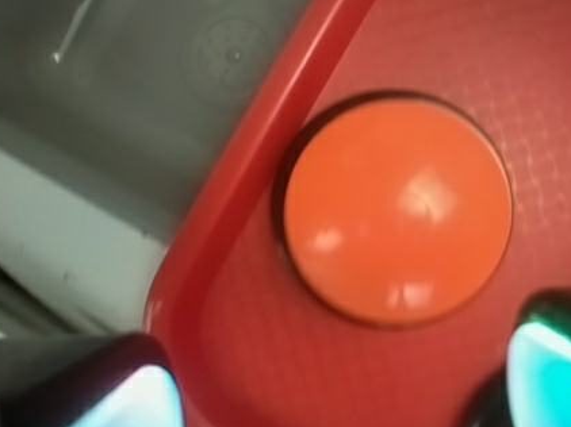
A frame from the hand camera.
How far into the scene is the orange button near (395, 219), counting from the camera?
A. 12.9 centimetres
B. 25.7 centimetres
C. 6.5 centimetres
A. 12.9 centimetres
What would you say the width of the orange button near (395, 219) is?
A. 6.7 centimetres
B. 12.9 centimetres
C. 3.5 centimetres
A. 6.7 centimetres
